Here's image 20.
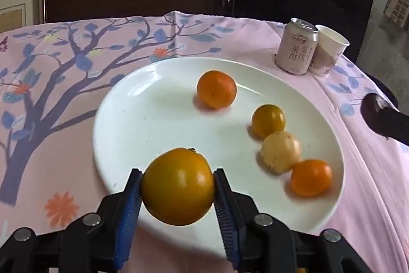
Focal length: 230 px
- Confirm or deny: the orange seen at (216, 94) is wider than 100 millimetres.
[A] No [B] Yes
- A
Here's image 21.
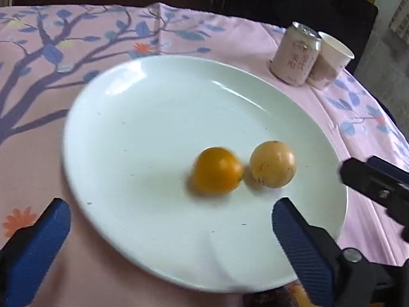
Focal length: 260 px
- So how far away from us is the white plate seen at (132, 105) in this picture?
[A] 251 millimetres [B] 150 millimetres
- A
